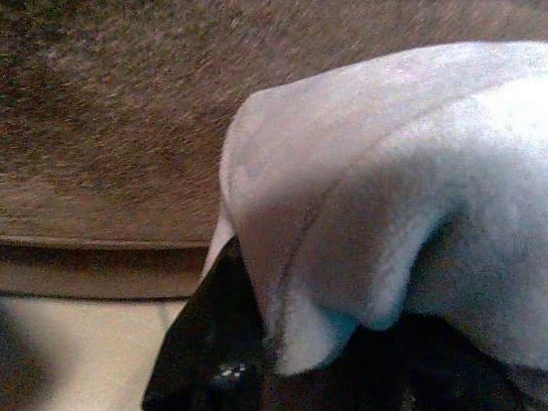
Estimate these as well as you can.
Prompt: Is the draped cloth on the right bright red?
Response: No, the draped cloth is a pale whitish grey.

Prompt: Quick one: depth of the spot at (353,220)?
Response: Around 5.5 cm.

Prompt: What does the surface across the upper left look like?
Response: Speckled and mottled

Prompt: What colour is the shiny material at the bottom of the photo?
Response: Black

